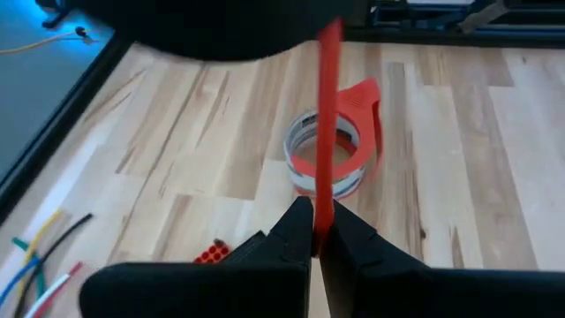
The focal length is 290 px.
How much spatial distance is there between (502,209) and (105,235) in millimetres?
393

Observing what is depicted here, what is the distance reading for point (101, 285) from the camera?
35 mm

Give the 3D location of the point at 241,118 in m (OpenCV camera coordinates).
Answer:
(-0.054, -0.054, 0.355)

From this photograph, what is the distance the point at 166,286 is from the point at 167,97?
15.58 inches

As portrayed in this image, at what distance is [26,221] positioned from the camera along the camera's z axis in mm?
310

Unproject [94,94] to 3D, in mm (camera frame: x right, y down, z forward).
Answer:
(-273, -97, 406)

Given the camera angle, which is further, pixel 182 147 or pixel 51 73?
pixel 51 73

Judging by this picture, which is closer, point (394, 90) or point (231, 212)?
point (231, 212)

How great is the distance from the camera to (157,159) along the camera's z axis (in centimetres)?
33.6

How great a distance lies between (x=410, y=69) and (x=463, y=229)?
0.693 ft

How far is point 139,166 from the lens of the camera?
0.333 metres

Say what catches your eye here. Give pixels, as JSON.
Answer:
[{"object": "red cord", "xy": [327, 115]}]

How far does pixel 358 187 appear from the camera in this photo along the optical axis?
11.49 inches

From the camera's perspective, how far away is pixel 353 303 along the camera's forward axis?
0.064m

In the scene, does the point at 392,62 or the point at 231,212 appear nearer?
the point at 231,212

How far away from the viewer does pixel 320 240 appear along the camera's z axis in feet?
0.283

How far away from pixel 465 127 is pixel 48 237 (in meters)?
0.466

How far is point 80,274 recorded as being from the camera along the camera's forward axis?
27.4 cm
